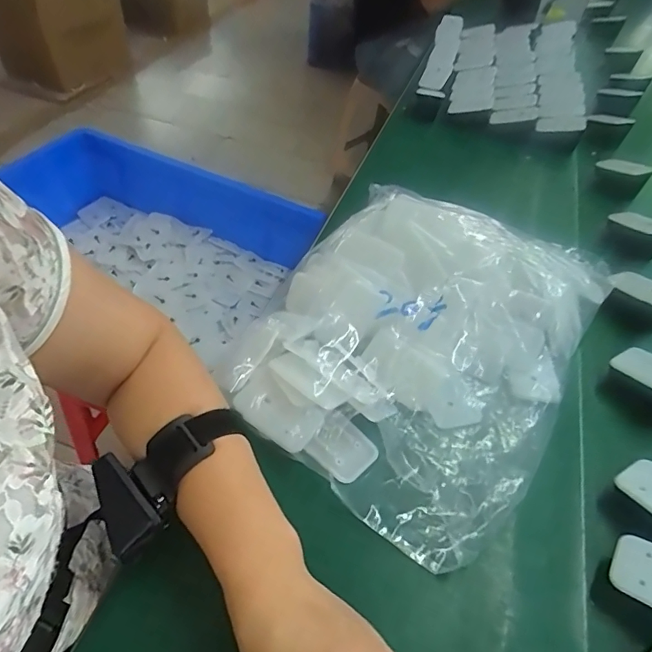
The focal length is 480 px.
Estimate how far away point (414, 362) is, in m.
0.377
